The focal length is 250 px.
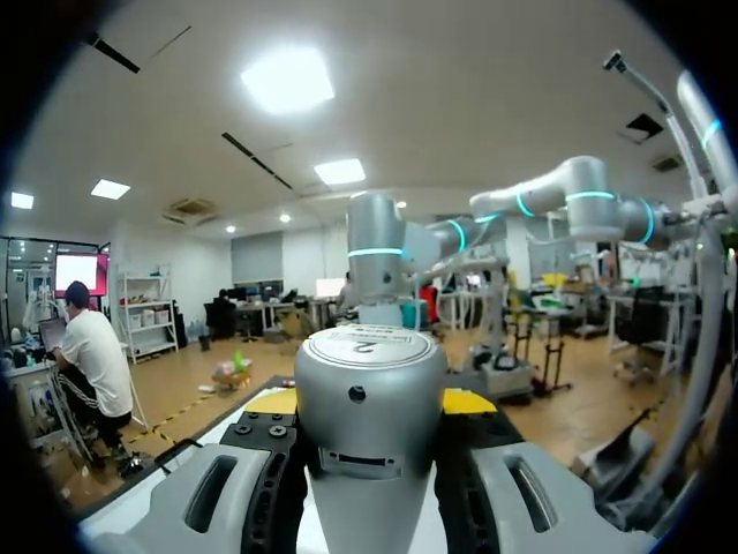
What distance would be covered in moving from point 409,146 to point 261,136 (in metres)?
1.677

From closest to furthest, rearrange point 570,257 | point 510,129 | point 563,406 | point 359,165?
point 563,406, point 510,129, point 359,165, point 570,257

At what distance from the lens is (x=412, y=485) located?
0.066m

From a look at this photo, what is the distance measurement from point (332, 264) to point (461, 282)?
2.686m

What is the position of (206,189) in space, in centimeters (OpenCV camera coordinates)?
(-248.9, -141.9, 278.9)

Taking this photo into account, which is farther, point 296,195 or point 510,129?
point 296,195

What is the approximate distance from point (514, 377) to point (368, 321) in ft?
5.955

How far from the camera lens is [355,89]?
1.520 meters

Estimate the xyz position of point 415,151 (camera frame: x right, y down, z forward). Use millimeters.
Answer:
(502, -1655, 2672)

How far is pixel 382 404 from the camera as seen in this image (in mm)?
62

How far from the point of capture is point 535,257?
394.0 centimetres

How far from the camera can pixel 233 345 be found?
4093mm

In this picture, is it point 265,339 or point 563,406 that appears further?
point 265,339

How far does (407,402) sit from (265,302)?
545.7cm

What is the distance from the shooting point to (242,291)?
203.44 inches

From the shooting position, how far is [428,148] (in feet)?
8.465

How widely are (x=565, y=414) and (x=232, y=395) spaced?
10.009ft

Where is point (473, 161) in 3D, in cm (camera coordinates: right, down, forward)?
(133.3, -169.2, 281.8)

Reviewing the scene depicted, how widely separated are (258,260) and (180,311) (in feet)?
7.201

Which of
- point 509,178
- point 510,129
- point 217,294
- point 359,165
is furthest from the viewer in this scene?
point 217,294

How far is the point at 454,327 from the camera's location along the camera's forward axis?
184.86 inches

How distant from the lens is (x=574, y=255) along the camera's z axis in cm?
354.2

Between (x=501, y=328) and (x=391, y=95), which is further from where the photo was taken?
(x=501, y=328)
